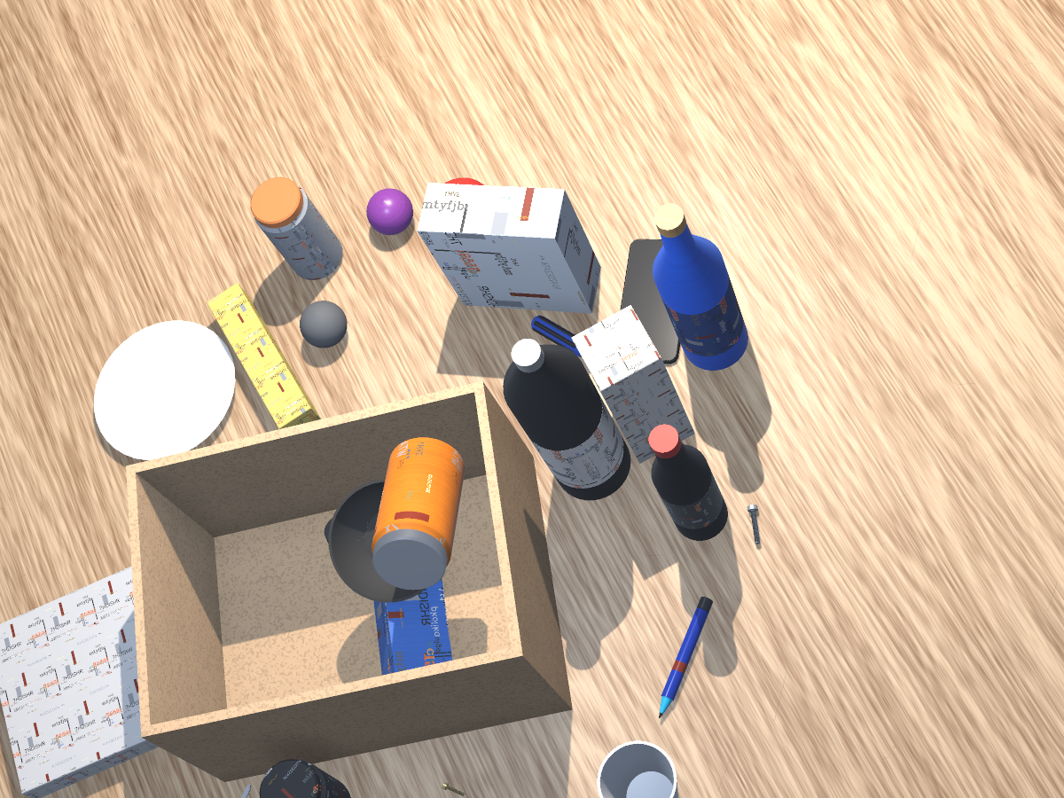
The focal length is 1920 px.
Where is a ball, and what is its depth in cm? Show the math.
Pixel: (323, 324)
Opposite edges: (306, 307), (340, 340)
Span in pixels = sqrt((340 - 306)**2 + (340 - 307)**2) = 47 px
Physical span ~ 5.5 cm
Distance = focal length * physical span / span in pixels = 1920 * 5.5 / 47 = 224.7 cm
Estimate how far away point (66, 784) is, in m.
2.162
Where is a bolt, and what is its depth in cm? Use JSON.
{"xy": [755, 531], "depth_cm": 208.1}
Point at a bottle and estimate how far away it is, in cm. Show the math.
Pixel: (686, 486)
Opposite edges: (660, 494), (709, 469)
Span in pixels = sqrt((709 - 660)**2 + (494 - 469)**2) = 55 px
Physical span ~ 5.7 cm
Distance = focal length * physical span / span in pixels = 1920 * 5.7 / 55 = 199.0 cm
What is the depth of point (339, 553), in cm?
206.1
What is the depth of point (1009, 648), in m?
1.975
